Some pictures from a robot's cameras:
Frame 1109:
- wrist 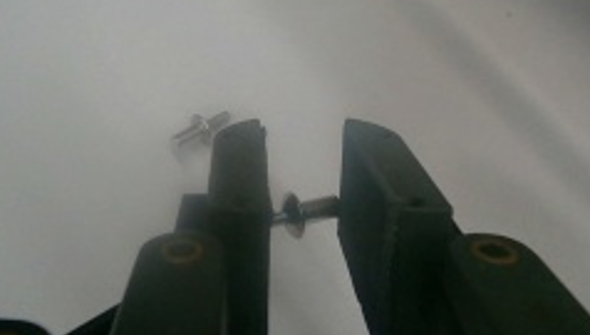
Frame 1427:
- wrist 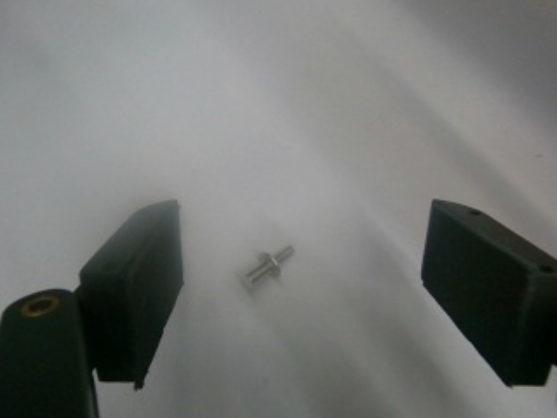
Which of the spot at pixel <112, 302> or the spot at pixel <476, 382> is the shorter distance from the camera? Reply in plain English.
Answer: Between the spot at pixel <112, 302> and the spot at pixel <476, 382>, the one that comes first in depth is the spot at pixel <112, 302>.
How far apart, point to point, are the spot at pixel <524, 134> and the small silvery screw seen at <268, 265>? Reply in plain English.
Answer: Straight-line distance, the spot at pixel <524, 134> to the small silvery screw seen at <268, 265>: 100 millimetres.
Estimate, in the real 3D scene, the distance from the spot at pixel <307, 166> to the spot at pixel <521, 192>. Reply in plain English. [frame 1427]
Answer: The vector from the spot at pixel <307, 166> to the spot at pixel <521, 192> has a length of 72 millimetres.
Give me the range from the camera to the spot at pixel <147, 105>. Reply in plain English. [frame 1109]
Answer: The spot at pixel <147, 105> is at a depth of 162 millimetres.
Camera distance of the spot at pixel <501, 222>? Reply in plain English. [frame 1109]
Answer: The z-distance from the camera to the spot at pixel <501, 222> is 150 millimetres.
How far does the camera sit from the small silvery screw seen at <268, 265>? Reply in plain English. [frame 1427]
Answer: The small silvery screw seen at <268, 265> is at a depth of 122 millimetres.
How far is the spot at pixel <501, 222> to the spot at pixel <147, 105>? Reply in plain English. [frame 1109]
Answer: The distance from the spot at pixel <501, 222> to the spot at pixel <147, 105> is 107 millimetres.
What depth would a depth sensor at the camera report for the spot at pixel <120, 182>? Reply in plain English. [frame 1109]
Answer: Seen from the camera, the spot at pixel <120, 182> lies at a depth of 155 millimetres.
